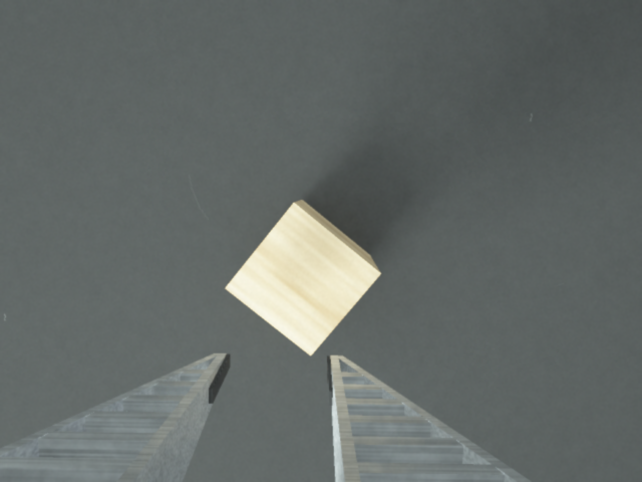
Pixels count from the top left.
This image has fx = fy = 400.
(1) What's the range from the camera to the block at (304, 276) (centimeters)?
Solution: The depth is 13.7 cm.
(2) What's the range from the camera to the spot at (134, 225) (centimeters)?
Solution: The depth is 17.5 cm.
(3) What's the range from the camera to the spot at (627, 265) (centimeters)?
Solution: The depth is 17.2 cm.
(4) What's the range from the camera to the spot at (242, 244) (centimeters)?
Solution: The depth is 17.5 cm.
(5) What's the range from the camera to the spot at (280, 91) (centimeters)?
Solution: The depth is 16.6 cm.
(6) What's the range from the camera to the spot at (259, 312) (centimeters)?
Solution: The depth is 13.9 cm.
